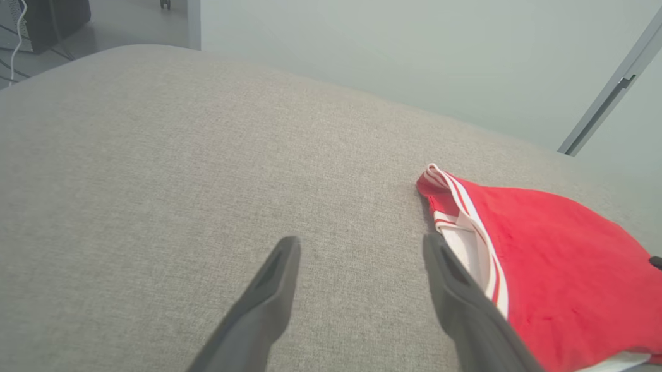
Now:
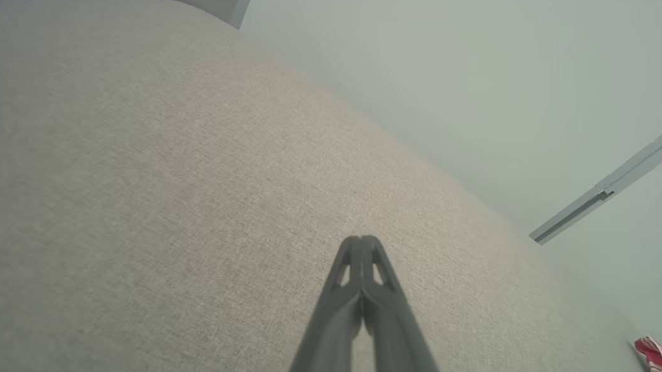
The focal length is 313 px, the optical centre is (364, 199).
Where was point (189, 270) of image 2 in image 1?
[223, 302]
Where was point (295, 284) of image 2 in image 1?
[332, 281]
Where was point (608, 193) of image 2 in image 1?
[629, 78]
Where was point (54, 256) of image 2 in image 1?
[93, 331]
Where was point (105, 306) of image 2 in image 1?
[156, 362]
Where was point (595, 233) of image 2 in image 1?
[627, 125]
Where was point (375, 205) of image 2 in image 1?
[388, 175]
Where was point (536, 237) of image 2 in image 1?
[567, 149]
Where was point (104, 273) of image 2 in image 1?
[144, 331]
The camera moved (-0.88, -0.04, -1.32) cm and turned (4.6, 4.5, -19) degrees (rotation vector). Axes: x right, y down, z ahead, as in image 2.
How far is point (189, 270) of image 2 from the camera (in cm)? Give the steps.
Match in image 1: (223, 302)
Lens distortion: small
Without the rotation = (223, 302) rotated by (-4.6, -4.5, 19) degrees = (156, 275)
Disparity in x = 156 − 189 = -33 px
Pixels from centre = 156 − 364 = -208 px
Depth = (focal length × move right − pixels from centre × move ahead) / disparity = (313 × (-0.88) − (-208) × (-1.32)) / (-33) = (-275.44 − 274.56) / (-33) = -550 / (-33) = 16.7 cm
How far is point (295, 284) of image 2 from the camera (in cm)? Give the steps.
Match in image 1: (332, 281)
Lens distortion: small
Without the rotation = (332, 281) rotated by (-4.6, -4.5, 19) degrees = (276, 290)
Disparity in x = 276 − 295 = -19 px
Pixels from centre = 276 − 364 = -88 px
Depth = (focal length × move right − pixels from centre × move ahead) / disparity = (313 × (-0.88) − (-88) × (-1.32)) / (-19) = (-275.44 − 116.16) / (-19) = -391.6 / (-19) = 20.6 cm
